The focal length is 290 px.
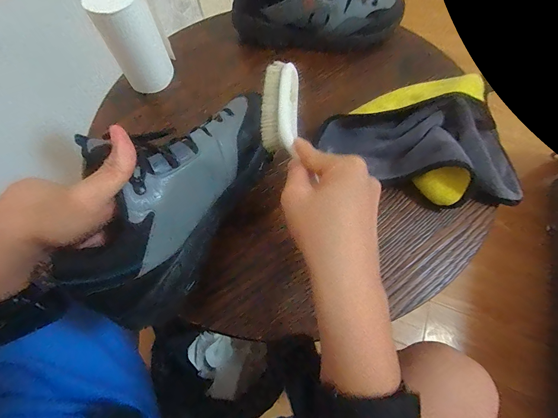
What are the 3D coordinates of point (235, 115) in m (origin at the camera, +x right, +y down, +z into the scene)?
(-0.046, -0.098, 0.304)

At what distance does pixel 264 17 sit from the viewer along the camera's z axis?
466 millimetres

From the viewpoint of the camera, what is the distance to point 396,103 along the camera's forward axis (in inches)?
15.90

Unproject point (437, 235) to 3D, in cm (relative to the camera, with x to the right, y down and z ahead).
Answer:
(18.8, 3.2, 34.5)

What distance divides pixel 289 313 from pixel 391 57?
0.433 meters

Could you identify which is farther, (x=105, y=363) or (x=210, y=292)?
(x=105, y=363)

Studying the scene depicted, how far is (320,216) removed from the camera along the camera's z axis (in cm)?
20.9

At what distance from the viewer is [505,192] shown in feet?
1.118

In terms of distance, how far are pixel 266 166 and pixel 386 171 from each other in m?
0.164

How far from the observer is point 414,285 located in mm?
320

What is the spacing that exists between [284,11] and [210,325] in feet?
1.518

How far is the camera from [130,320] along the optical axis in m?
0.253

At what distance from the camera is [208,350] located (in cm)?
69.3

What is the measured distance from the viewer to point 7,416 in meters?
0.334

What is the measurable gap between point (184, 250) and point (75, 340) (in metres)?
0.320

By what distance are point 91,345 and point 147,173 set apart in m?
0.372

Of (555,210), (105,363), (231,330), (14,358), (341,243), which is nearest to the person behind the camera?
(341,243)

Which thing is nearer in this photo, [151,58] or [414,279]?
[414,279]

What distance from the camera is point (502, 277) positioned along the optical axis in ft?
2.997

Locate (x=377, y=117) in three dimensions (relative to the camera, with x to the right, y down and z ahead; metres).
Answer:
(0.136, -0.127, 0.399)

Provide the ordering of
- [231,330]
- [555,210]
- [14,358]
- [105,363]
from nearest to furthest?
1. [231,330]
2. [14,358]
3. [105,363]
4. [555,210]

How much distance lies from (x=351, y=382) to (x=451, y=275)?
209mm
